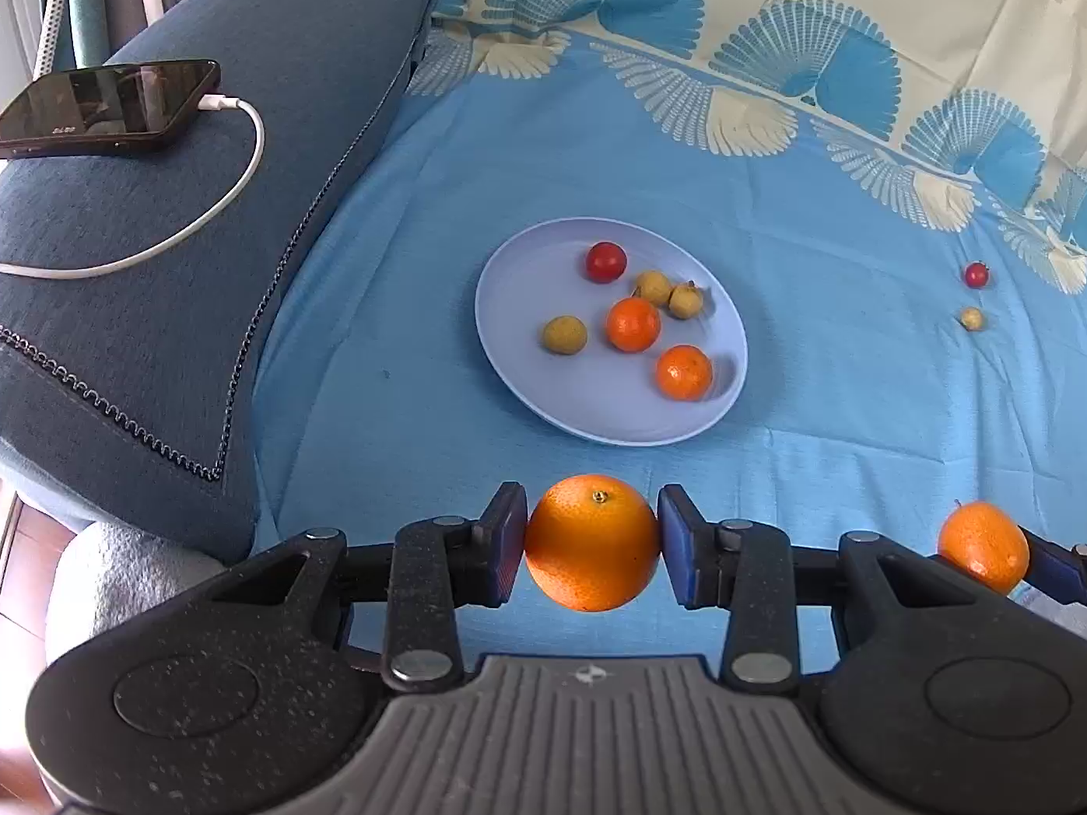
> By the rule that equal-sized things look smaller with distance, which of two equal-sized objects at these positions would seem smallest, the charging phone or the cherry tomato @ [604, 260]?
The cherry tomato
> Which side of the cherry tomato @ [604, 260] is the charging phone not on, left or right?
Right
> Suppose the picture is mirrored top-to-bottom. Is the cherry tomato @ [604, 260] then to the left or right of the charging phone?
Right
